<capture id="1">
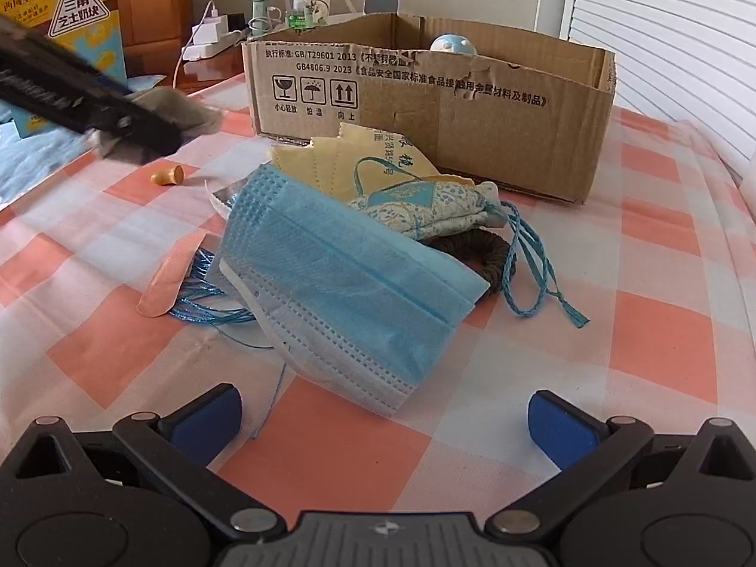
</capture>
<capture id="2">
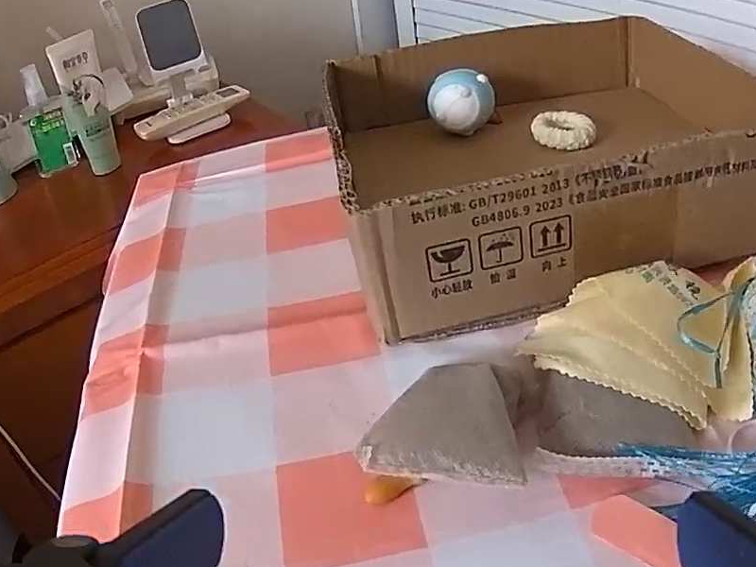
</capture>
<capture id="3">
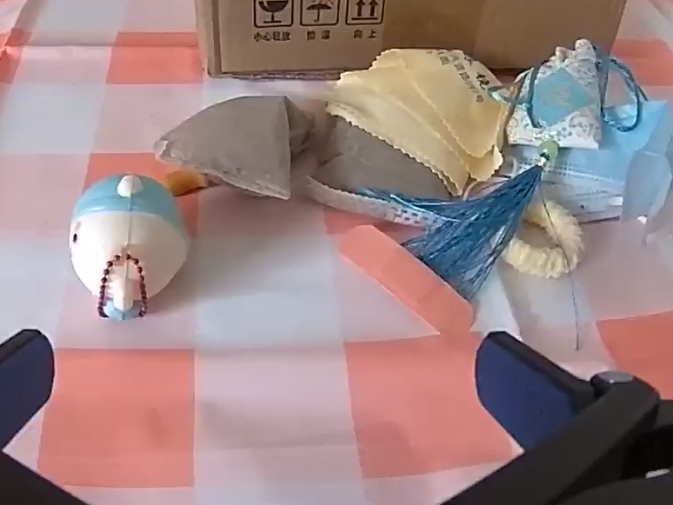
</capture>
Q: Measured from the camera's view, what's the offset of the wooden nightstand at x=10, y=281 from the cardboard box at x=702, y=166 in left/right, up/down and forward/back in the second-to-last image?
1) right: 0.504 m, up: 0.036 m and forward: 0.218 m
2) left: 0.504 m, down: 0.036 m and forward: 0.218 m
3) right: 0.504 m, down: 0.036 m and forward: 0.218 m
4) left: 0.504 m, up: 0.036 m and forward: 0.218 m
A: 2
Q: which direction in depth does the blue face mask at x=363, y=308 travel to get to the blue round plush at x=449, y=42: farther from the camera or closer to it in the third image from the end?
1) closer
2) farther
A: 2
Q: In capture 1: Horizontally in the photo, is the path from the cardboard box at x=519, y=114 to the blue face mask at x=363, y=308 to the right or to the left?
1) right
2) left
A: 2
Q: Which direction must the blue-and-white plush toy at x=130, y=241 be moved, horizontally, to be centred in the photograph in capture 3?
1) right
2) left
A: 1
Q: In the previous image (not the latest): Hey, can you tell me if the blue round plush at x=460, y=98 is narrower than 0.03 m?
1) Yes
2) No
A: 2
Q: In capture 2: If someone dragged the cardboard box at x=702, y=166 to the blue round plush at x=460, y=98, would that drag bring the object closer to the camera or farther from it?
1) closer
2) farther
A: 2
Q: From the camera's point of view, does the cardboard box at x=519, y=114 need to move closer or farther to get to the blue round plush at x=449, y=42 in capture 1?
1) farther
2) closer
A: 1
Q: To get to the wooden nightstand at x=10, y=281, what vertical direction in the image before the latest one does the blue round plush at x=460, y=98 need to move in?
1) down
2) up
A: 1
